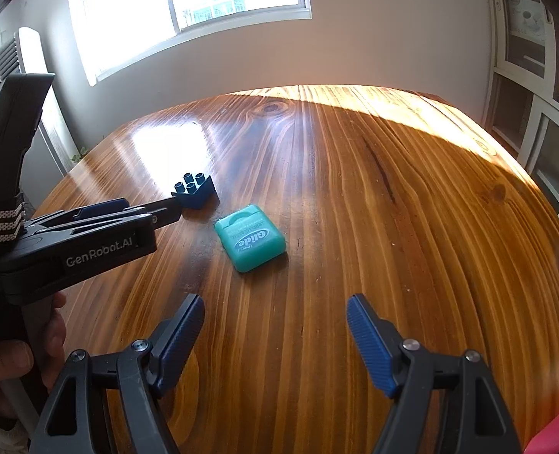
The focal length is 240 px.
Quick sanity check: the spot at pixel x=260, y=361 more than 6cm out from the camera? Yep.
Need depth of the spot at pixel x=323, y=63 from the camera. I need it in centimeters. 86.9cm.
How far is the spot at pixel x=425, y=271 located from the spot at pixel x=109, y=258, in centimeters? 18.8cm.
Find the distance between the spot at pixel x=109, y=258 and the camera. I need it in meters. 0.083m.
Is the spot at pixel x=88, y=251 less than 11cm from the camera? Yep.
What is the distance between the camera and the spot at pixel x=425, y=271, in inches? 5.6in.
